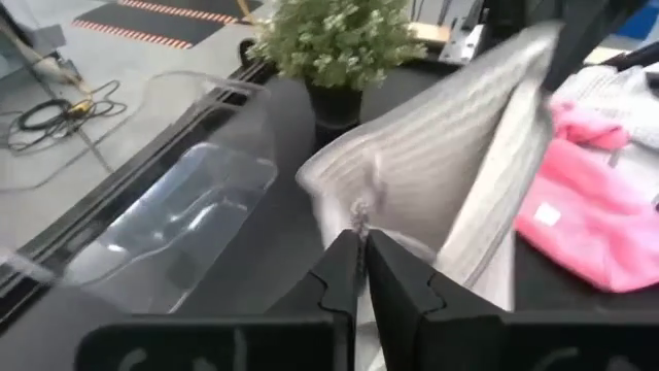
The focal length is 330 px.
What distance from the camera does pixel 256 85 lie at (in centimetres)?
55.0

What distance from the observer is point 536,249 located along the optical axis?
13.08 inches

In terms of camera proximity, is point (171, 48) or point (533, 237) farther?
point (171, 48)

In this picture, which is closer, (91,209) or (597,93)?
(91,209)

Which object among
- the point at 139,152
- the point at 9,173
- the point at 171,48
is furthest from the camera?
the point at 171,48

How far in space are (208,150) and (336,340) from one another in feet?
1.516

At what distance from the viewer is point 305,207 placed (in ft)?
1.265

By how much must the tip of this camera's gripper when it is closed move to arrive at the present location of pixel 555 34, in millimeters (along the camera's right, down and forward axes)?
(94, -91, 45)

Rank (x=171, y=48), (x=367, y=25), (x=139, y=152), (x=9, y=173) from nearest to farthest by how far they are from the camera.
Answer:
(x=367, y=25)
(x=139, y=152)
(x=9, y=173)
(x=171, y=48)

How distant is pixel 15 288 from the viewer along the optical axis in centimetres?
32.4

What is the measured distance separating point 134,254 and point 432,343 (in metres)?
0.382

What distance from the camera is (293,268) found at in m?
0.334

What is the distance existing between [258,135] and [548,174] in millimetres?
369

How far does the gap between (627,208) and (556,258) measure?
0.300 feet

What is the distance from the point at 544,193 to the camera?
0.358 m

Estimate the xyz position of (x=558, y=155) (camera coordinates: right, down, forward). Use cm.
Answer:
(25.8, -3.8, 37.6)

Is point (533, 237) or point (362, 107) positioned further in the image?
point (362, 107)

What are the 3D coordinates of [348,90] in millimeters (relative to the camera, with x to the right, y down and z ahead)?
(20, -121, 409)

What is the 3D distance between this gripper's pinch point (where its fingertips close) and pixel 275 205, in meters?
0.291

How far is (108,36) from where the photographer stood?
2.693 metres

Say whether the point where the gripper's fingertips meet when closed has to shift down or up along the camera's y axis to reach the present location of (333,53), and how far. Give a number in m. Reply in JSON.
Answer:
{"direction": "up", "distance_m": 0.160}

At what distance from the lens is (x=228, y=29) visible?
2666 millimetres

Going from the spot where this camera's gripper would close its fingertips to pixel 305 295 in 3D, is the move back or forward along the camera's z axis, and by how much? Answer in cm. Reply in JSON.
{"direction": "back", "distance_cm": 4.5}

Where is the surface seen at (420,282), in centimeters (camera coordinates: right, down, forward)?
(1.8, 2.0, 6.9)

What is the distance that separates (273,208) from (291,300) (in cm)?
33.1

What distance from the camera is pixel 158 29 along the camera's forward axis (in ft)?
8.957

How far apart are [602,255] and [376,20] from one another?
0.312 m
